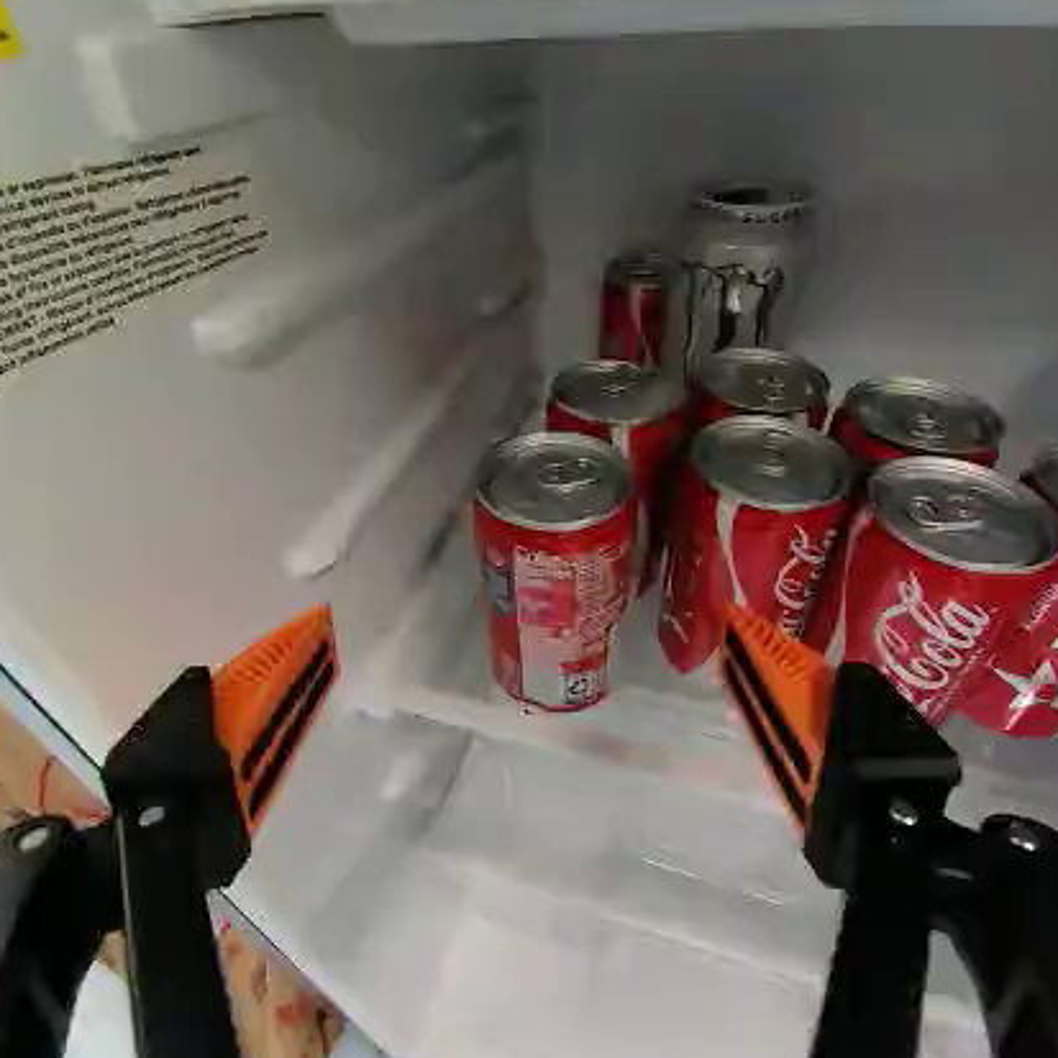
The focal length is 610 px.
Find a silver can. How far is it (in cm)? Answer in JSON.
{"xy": [744, 249], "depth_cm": 27.8}
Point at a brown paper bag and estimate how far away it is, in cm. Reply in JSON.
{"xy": [11, 774], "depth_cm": 44.7}
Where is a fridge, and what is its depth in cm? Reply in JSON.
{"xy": [134, 293], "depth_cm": 13.5}
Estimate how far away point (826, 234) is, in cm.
33.9
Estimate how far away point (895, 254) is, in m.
0.334
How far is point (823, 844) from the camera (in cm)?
12.3
